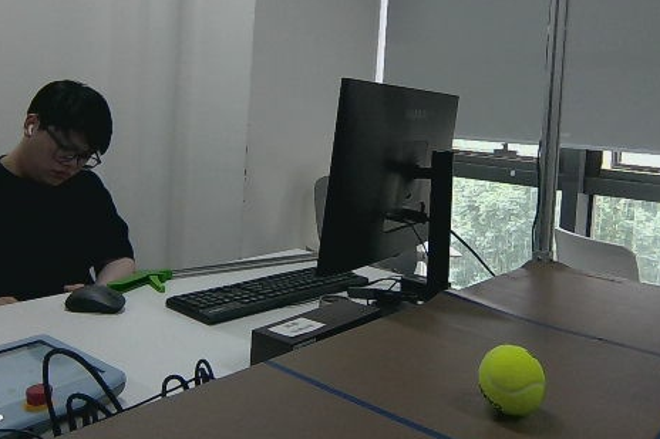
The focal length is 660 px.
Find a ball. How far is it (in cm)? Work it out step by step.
Location: (509, 374)
Edge pixels: (478, 380), (544, 380)
Apparent size = 544 - 478 = 66 px
True size: about 6.5 cm
Distance from the camera = focal length * true size / apparent size = 660 * 6.5 / 66 = 65.0 cm
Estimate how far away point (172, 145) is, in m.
2.624
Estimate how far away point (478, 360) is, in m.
0.817
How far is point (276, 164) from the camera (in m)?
2.571
